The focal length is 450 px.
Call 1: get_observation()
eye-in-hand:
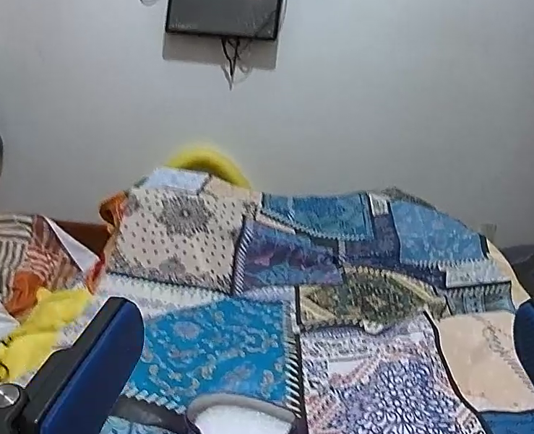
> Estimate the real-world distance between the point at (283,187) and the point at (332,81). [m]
0.45
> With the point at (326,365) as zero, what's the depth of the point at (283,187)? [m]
1.24
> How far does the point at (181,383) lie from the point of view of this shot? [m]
0.44
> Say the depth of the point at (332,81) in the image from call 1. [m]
1.58
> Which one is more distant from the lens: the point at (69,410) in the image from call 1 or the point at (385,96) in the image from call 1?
point at (385,96) in the image from call 1
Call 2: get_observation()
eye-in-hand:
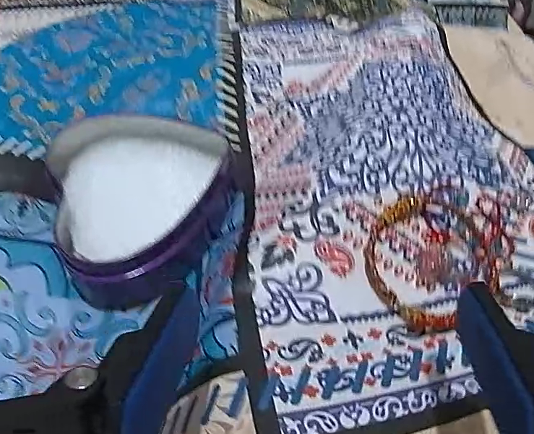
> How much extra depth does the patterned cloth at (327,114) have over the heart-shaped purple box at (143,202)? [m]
0.05
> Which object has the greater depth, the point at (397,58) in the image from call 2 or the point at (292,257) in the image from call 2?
point at (397,58) in the image from call 2
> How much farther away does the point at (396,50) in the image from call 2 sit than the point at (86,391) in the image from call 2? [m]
0.20
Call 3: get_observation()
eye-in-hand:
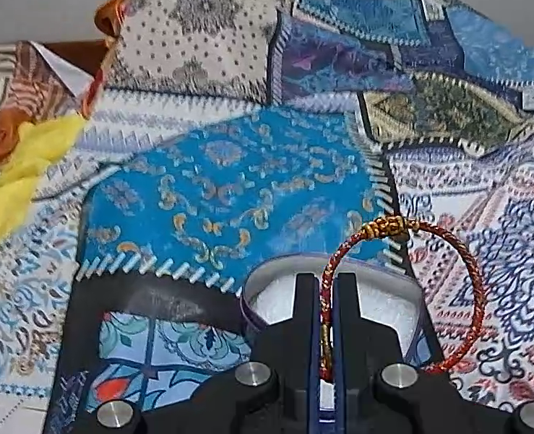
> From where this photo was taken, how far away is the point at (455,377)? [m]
0.20
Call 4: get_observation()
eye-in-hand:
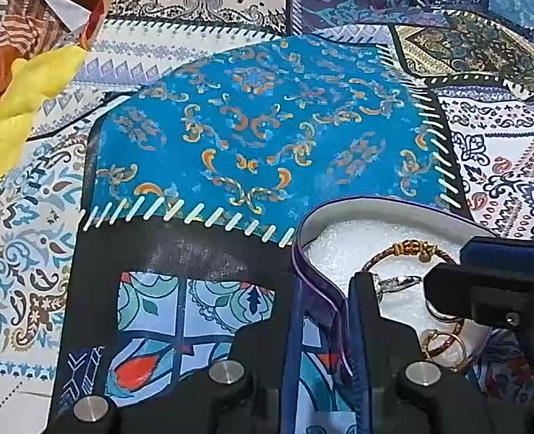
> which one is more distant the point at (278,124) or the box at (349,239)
point at (278,124)
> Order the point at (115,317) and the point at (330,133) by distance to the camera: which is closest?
point at (115,317)
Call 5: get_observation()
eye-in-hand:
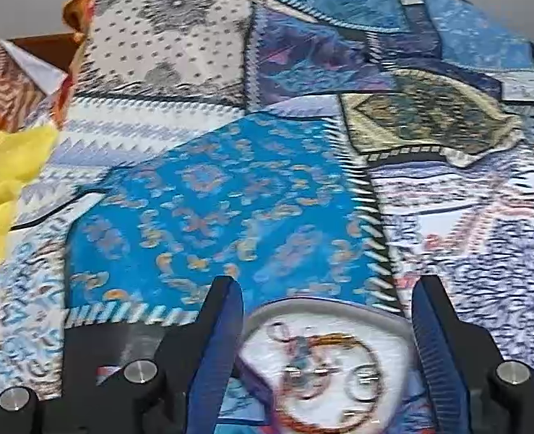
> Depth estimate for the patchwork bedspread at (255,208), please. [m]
0.33
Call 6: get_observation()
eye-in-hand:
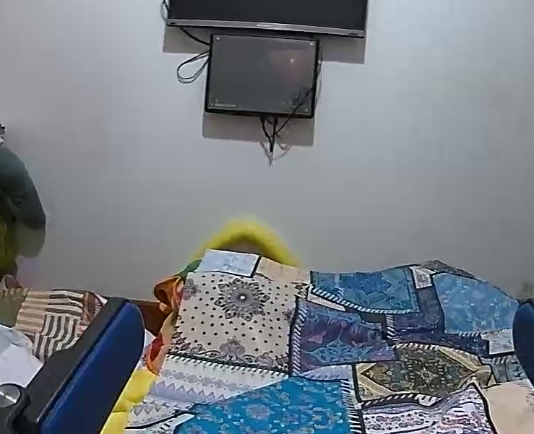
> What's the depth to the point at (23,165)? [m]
1.56
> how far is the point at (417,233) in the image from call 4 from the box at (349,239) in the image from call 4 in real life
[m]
0.03
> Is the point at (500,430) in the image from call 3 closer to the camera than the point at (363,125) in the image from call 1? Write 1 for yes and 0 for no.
1
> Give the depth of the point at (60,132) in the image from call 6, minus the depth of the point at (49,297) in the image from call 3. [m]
1.40
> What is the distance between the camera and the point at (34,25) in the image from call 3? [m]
1.36
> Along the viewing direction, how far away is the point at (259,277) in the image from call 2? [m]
0.17
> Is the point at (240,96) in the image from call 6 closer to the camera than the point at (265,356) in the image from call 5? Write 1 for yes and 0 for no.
0
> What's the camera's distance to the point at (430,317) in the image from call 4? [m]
0.18
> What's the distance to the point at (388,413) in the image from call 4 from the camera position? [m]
0.07
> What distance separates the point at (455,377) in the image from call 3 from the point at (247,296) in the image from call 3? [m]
0.12
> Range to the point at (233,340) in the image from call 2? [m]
0.15
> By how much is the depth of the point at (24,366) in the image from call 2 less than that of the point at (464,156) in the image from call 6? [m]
1.48
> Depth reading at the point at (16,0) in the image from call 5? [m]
1.23
